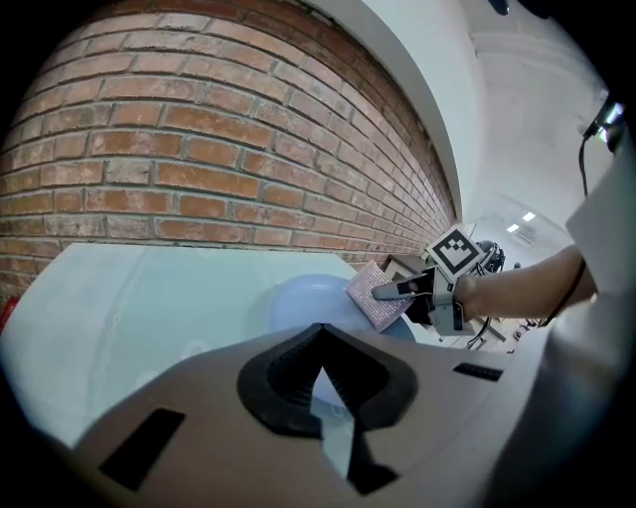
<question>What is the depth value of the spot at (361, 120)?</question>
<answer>I'd say 36.1 cm.</answer>
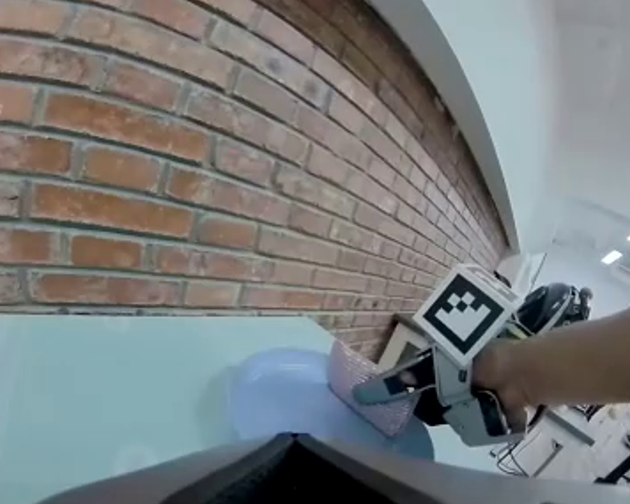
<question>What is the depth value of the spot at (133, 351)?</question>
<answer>I'd say 27.6 cm.</answer>
